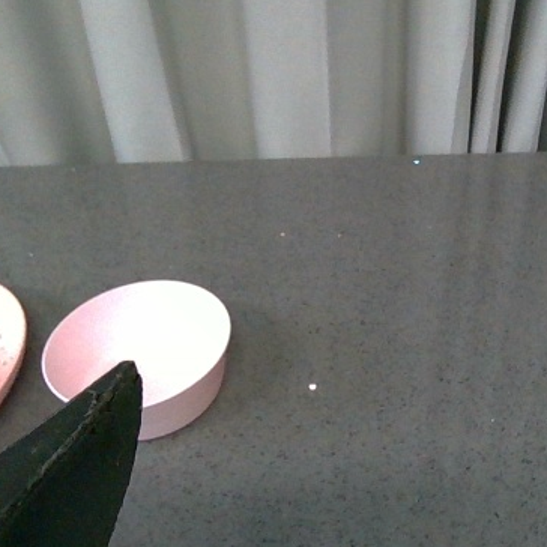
**Question:** What distance lies between the bowl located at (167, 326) and the tips of the gripper (centimetres)? Answer in JSON.
**Answer:** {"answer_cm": 36.3}

